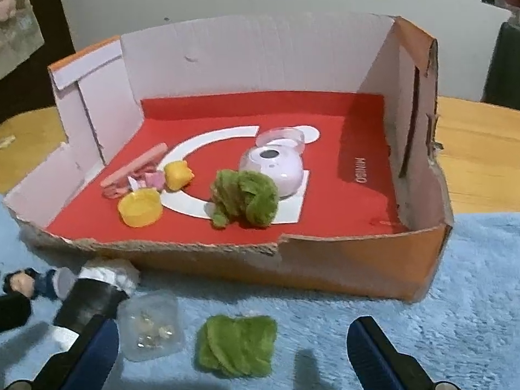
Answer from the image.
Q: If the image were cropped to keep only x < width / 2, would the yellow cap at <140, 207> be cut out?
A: No.
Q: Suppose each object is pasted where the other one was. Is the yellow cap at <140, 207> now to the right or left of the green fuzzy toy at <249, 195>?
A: Right.
